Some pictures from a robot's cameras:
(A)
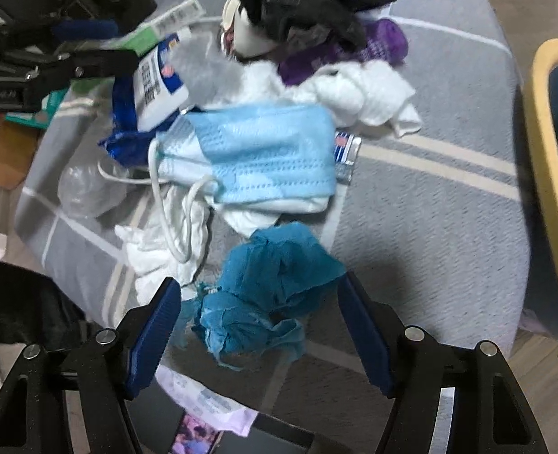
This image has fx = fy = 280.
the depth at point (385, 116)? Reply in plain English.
About 13.0 centimeters.
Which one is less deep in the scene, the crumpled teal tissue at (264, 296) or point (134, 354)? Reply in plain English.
Pretty sure it's point (134, 354).
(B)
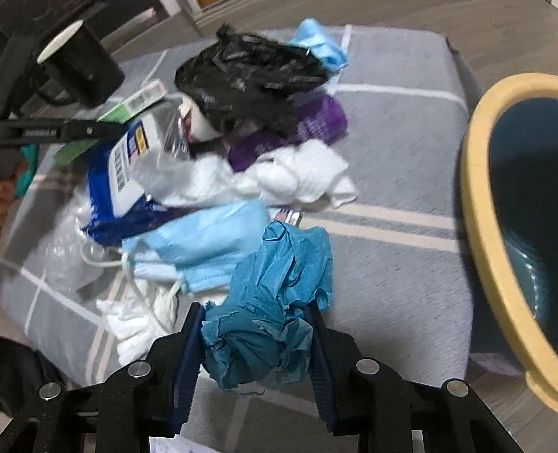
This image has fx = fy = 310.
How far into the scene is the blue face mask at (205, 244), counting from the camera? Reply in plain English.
Maybe 16.2 centimeters.
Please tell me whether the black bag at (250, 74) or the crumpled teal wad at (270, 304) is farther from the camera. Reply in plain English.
Looks like the black bag.
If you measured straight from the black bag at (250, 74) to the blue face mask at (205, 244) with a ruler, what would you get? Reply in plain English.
Roughly 10.8 centimeters.
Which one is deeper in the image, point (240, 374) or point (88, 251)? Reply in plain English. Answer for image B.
The farther one is point (88, 251).
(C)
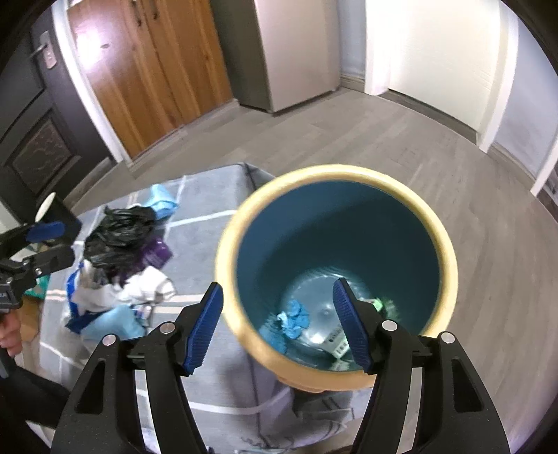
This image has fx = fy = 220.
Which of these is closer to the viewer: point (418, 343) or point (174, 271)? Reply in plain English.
Point (418, 343), I think.
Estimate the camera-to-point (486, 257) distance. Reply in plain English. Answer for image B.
Around 13.2 centimeters.
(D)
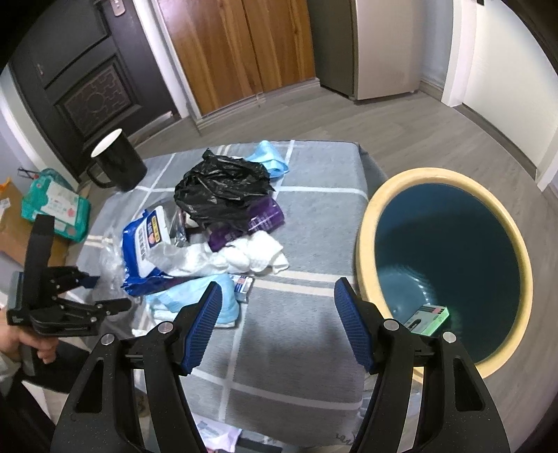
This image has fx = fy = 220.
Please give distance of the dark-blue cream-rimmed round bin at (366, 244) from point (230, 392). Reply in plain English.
Looks like 19.4 centimeters.
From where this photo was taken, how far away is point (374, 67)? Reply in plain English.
About 66.9 centimeters.
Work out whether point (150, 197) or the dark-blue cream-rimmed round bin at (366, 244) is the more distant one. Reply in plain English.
Point (150, 197) is the more distant one.
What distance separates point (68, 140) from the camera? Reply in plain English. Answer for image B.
I'd say 20.6 centimeters.
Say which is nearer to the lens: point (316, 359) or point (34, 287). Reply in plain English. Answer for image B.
Going with point (316, 359).
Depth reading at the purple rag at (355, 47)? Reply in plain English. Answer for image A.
I'd say 11.8 centimeters.
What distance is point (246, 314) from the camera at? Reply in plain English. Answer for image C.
Close to 19.2 centimeters.
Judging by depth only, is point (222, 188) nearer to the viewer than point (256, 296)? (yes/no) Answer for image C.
No
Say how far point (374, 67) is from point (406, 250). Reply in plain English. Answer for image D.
approx 83.6 centimeters
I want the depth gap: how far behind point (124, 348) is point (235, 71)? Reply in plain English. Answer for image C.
Point (235, 71) is 77.8 centimeters farther back.
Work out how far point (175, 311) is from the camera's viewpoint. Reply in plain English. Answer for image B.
Somewhere near 19.6 centimeters.
